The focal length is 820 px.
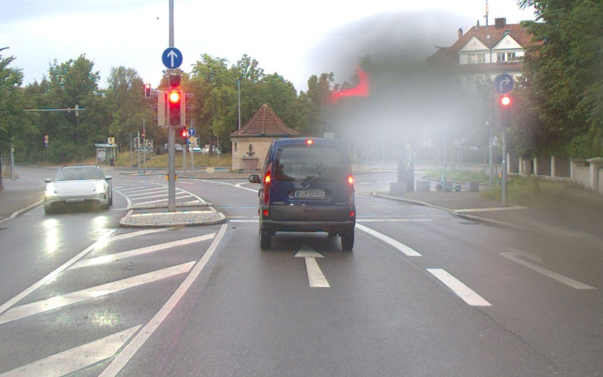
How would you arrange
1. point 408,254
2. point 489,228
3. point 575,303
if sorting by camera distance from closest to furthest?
point 575,303
point 408,254
point 489,228

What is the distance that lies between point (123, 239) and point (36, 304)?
7.32m

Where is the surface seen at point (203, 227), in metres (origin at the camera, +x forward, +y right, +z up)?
(18.15, -2.17, -0.83)

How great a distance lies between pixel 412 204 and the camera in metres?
26.9

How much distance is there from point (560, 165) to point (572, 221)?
34.0 metres

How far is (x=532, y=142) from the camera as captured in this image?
177 ft

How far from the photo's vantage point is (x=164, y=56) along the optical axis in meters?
22.6

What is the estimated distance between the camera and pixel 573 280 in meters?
10.7

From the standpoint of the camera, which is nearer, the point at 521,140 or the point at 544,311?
the point at 544,311

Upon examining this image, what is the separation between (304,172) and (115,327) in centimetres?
619

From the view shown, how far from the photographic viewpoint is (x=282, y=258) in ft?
42.4

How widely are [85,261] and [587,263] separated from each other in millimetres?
7734

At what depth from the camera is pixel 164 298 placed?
9183 millimetres

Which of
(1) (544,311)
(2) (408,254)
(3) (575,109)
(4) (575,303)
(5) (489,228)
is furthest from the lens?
(3) (575,109)

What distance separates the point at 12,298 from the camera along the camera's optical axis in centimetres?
962

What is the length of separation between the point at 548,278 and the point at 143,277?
537cm

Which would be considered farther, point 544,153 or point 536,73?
point 544,153

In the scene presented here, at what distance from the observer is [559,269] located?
11729 millimetres

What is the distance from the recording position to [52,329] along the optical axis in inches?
305

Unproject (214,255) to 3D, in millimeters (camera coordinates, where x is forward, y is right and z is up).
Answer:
(13077, -1382, -1011)

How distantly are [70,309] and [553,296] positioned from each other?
5367 mm

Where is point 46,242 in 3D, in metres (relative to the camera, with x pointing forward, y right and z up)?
(16.16, -4.99, -1.01)

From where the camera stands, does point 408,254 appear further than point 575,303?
Yes
